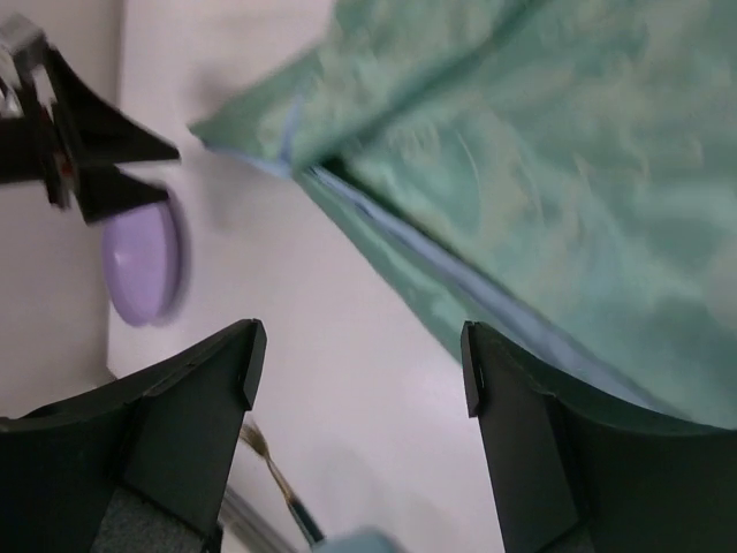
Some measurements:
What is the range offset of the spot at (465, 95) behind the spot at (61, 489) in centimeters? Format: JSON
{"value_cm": 23.5}
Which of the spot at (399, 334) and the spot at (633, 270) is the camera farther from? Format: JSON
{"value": "spot at (399, 334)"}
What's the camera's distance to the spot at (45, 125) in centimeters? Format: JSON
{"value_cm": 34.8}
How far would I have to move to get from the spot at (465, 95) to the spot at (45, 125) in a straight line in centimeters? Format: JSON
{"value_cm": 32.1}
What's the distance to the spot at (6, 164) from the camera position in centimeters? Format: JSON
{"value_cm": 35.1}
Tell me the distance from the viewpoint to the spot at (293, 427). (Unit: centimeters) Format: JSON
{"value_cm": 43.6}
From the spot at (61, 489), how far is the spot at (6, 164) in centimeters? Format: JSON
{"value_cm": 40.0}
